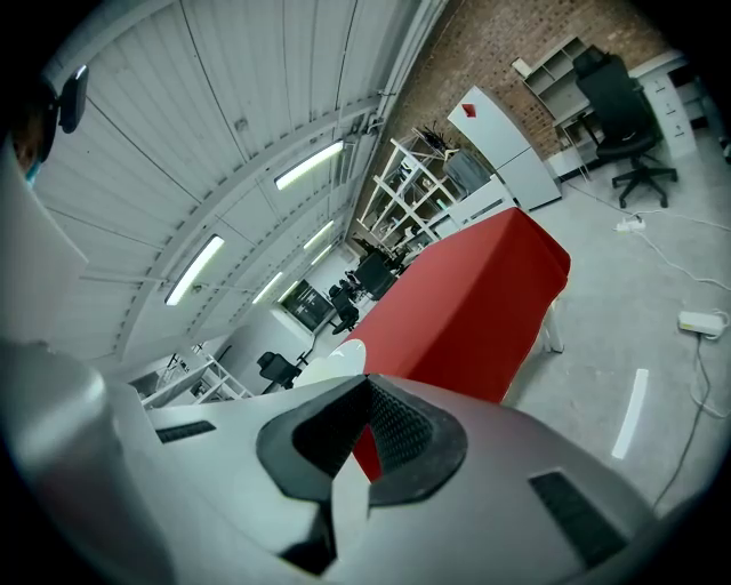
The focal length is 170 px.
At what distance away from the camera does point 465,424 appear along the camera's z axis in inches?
2.18

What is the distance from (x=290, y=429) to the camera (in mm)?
54
